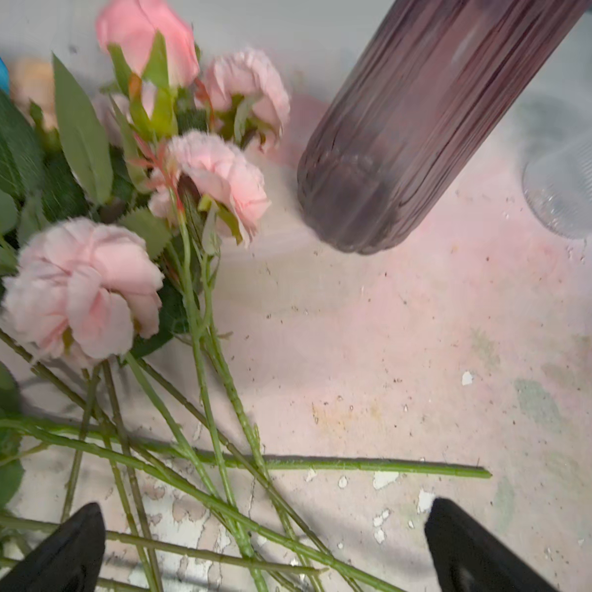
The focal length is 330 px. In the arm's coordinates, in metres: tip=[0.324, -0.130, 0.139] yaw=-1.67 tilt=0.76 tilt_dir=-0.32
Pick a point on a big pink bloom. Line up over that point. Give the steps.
Big pink bloom: at (243, 72)
Where the gripper would land: (229, 455)
Gap right in the picture: about -0.001 m
Gap up in the picture: about 0.231 m
Picture right, in the arm's axes = (cos(yaw), sin(yaw)) = (cos(-1.67), sin(-1.67)) = (-0.099, -0.995)
Picture up, in the arm's axes = (-sin(yaw), cos(yaw)) = (0.995, -0.099)
Move = gap right * picture right + gap up * picture up = -0.001 * (-0.099, -0.995) + 0.231 * (0.995, -0.099) = (0.230, -0.022) m
Target = tip + move = (0.324, -0.130) + (0.230, -0.022) = (0.554, -0.152) m
Distance to move = sqrt(0.230^2 + (-0.022)^2) = 0.231 m
Already lined up (within 0.02 m)? 0.231 >= 0.02, so no
